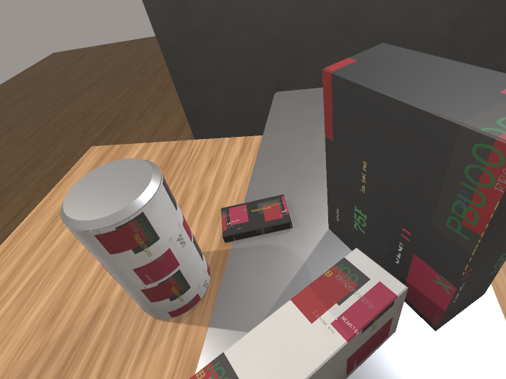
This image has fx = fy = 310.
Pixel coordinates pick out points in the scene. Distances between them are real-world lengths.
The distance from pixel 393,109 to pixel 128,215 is 154 mm.
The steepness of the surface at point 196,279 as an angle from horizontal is 90 degrees.
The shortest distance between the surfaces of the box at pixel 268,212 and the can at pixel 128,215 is 26 mm.
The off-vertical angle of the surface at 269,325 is 90 degrees.
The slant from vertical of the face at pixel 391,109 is 0 degrees.
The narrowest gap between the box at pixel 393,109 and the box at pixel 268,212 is 34 mm.
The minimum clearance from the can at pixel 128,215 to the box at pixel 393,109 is 116 mm.
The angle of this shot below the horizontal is 42 degrees.
